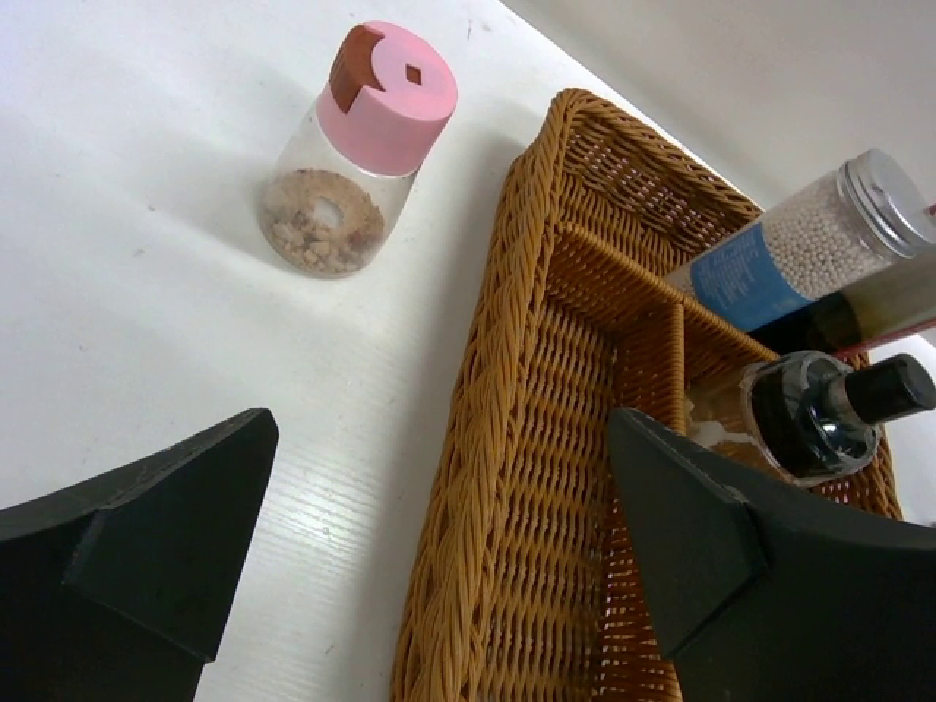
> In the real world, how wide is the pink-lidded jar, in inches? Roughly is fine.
2 inches.
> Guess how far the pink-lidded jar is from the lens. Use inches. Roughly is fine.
9 inches.
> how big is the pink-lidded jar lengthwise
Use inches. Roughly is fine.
5 inches.
